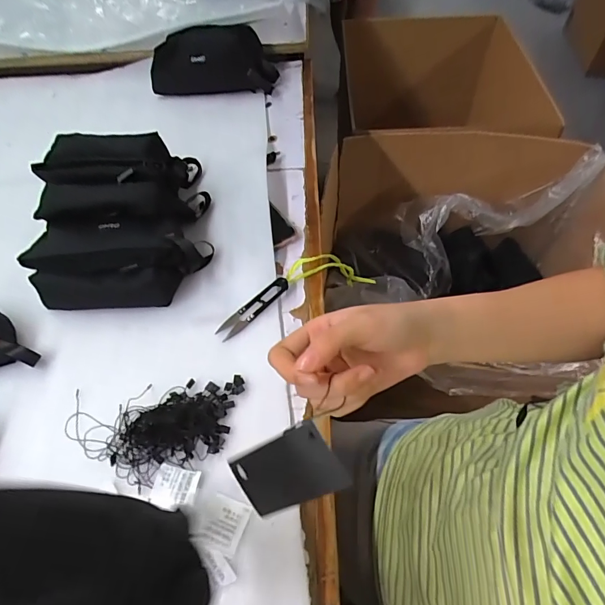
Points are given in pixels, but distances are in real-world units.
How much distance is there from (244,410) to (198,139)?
0.56 m

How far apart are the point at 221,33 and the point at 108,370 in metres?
0.60

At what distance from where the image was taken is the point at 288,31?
0.83m

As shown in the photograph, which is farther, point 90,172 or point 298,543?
point 90,172

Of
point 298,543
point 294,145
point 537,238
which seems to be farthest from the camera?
point 537,238

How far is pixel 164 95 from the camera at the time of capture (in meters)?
0.74

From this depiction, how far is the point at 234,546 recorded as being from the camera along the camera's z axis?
344 mm

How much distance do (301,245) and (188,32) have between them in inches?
18.56

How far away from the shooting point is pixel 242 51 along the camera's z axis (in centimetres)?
68.3

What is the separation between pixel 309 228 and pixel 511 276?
86.6 centimetres

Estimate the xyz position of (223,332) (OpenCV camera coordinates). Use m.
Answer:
(-0.091, 0.034, 0.467)

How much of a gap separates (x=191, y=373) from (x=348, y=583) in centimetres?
26.5

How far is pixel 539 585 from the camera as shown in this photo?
0.25 meters

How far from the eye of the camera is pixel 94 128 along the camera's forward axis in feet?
2.53

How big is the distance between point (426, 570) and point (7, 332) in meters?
0.50

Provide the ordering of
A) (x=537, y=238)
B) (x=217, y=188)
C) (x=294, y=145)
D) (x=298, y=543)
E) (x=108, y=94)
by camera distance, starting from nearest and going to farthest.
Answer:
(x=298, y=543) < (x=217, y=188) < (x=294, y=145) < (x=108, y=94) < (x=537, y=238)

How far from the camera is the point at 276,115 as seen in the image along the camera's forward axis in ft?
2.30

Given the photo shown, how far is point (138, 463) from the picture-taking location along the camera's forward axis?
15.26 inches

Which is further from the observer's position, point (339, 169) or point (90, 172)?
point (339, 169)

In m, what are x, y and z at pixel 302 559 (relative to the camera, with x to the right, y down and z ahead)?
(0.000, 0.215, 0.342)

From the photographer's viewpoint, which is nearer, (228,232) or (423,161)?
(228,232)

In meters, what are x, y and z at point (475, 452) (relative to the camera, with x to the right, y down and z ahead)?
(0.153, 0.133, 0.363)

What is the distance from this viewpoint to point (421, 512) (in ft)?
1.20
